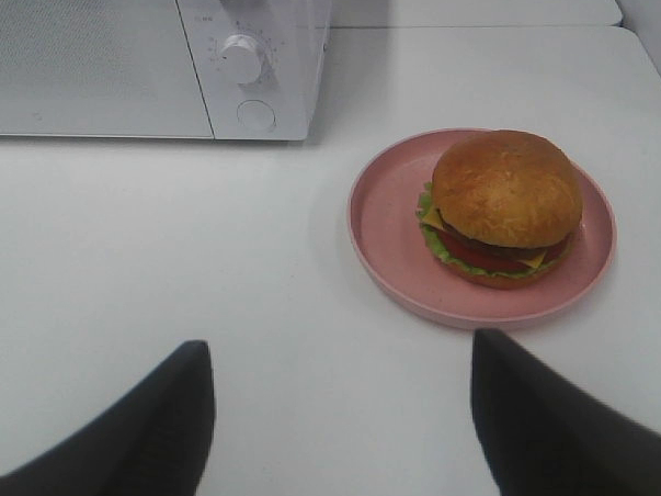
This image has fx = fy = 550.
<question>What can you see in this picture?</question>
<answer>I can see a burger on a pink plate, a pale surface, a grey panel with a round knob, and two dark gripper fingers.</answer>
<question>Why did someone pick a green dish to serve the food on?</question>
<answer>The dish is actually pink, not green.</answer>
<question>Does the pink plate near [388, 221] or the burger near [503, 203] sit farther from the camera?</question>
<answer>the pink plate</answer>
<question>Give the depth of pixel [397, 353] relative to the camera.</question>
<answer>about 39.4 cm</answer>
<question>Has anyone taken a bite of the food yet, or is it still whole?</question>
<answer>It looks whole, with no bites visible.</answer>
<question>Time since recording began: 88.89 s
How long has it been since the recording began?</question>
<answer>It has been 88.89 s since the recording began.</answer>
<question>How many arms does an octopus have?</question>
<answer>Eight arms</answer>
<question>What's the distance to pixel [59, 229] from the camera position?</question>
<answer>about 49.0 cm</answer>
<question>Which is closest to the camera between pixel [332, 280] and pixel [203, 148]?</question>
<answer>pixel [332, 280]</answer>
